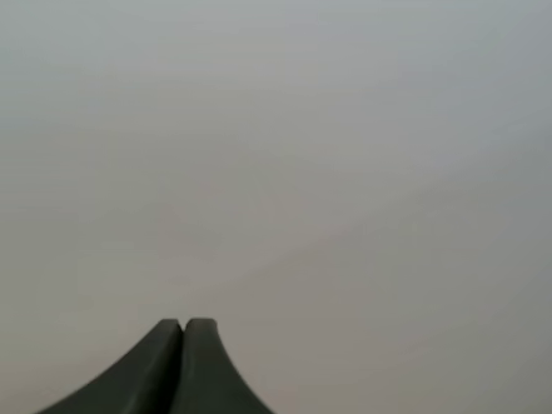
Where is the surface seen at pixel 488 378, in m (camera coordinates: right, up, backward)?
(0.198, -0.160, -0.463)

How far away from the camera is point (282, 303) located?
0.435m

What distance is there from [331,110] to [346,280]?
14.9 cm

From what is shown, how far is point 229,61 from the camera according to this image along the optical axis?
34.9cm

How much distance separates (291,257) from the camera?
41.5cm

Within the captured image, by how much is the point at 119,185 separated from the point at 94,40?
0.376ft

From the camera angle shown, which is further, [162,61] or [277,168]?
[277,168]

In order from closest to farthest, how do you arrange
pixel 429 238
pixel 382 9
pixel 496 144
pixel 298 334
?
pixel 382 9
pixel 496 144
pixel 429 238
pixel 298 334

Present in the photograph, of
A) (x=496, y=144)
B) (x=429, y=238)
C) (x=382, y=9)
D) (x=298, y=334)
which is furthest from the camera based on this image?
(x=298, y=334)

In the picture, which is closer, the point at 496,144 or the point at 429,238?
the point at 496,144

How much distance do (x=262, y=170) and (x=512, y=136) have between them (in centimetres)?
18.6

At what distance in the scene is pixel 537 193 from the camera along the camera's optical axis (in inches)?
15.17

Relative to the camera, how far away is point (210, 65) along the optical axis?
0.351m

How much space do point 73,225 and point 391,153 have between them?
0.271 meters

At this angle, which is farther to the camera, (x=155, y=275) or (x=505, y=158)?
(x=155, y=275)

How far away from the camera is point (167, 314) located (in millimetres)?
445

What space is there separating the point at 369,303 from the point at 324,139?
156 millimetres

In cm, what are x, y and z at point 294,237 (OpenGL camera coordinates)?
(1.5, -2.5, -40.7)

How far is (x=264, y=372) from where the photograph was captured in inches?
18.48

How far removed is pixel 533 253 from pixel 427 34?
20.0 cm

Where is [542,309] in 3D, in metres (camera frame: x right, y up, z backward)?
(0.228, -0.088, -0.430)

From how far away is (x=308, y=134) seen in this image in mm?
370

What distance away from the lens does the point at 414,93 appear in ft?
1.167
